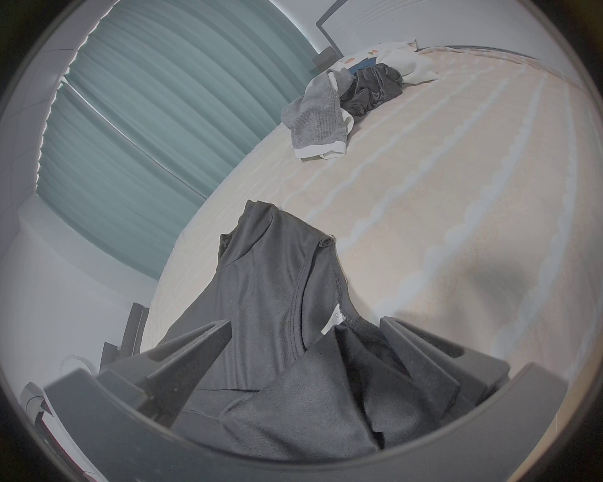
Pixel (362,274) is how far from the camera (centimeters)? around 13.8 centimeters
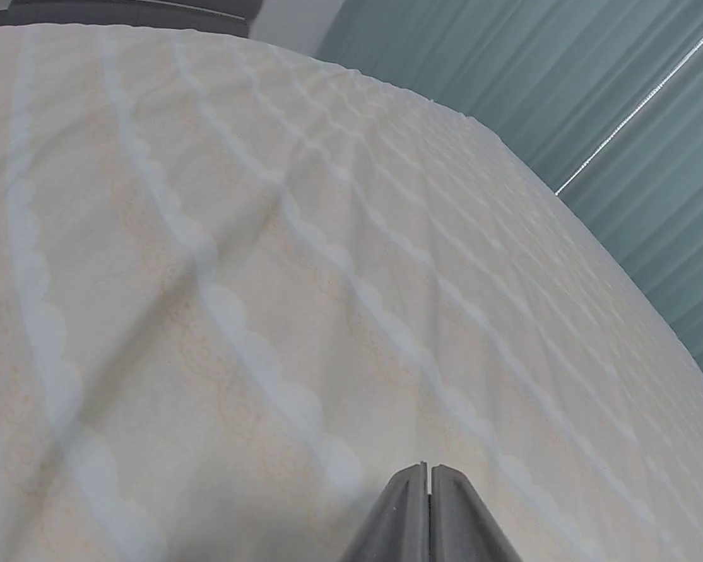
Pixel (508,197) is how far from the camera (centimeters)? around 54.1 centimeters
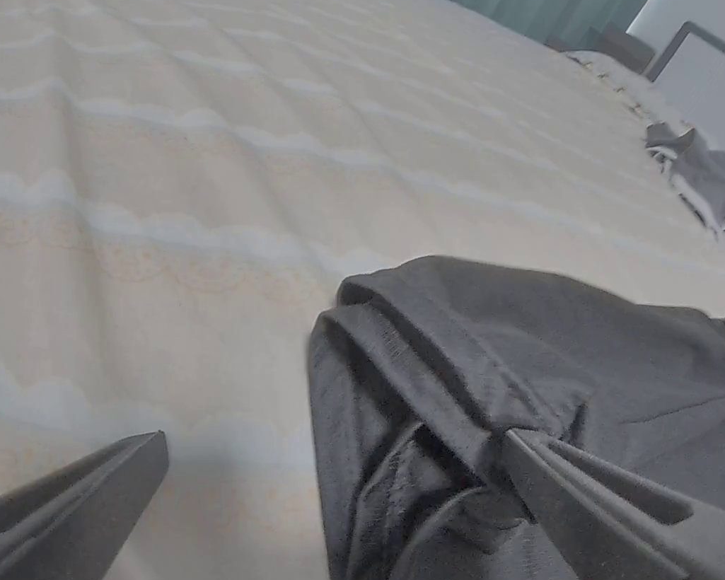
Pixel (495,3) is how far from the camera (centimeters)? around 126.7 centimeters
